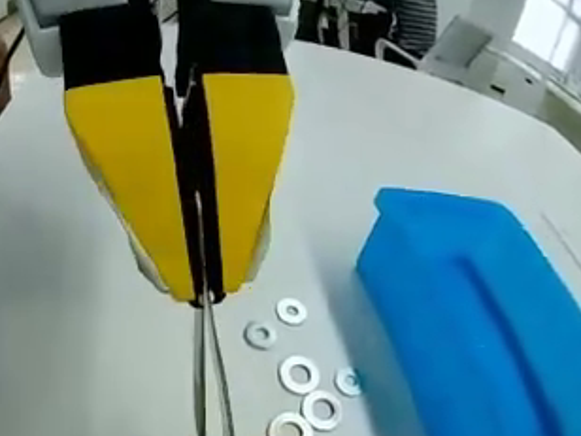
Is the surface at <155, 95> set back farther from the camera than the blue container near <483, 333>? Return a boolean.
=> false
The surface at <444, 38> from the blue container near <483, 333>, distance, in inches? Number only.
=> 78.8
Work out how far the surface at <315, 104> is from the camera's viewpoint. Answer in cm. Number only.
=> 43.6
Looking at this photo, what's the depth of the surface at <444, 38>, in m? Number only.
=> 1.817
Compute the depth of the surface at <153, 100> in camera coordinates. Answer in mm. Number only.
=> 74
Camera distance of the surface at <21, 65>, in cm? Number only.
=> 202.3
